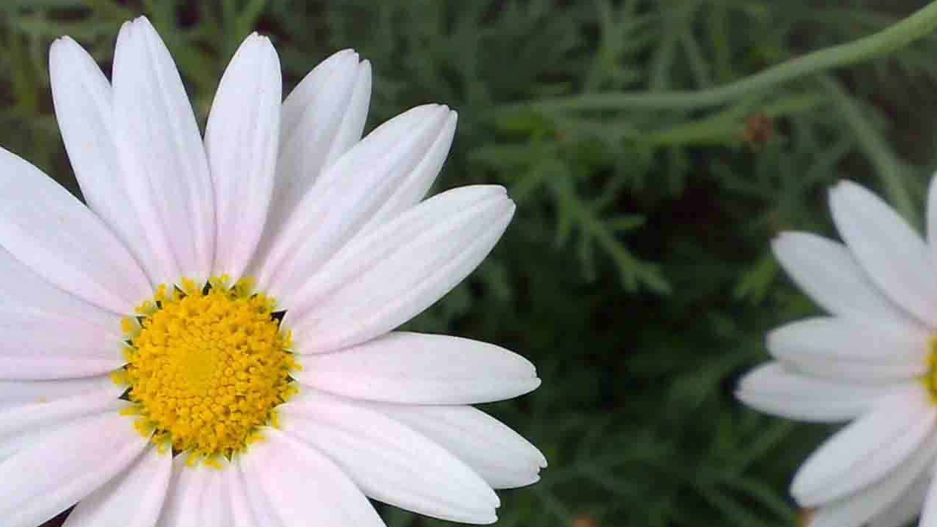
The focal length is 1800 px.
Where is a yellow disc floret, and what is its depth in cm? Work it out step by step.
Location: (206, 369)
Endpoints: (180, 451), (230, 284)
Size in pixels = √((230 − 180)² + (451 − 284)²) = 174 px
Actual size ≈ 1.4 cm
Depth = focal length × actual size ÷ size in pixels = 1800 × 1.4 ÷ 174 = 14.5 cm
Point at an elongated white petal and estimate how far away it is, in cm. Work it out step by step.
Location: (163, 154)
Endpoints: (130, 21), (193, 278)
Size in pixels = √((193 − 130)² + (278 − 21)²) = 265 px
Actual size ≈ 2.0 cm
Depth = focal length × actual size ÷ size in pixels = 1800 × 2.0 ÷ 265 = 13.6 cm
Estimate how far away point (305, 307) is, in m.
0.140
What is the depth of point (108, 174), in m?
0.134
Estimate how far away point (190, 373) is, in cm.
14.2
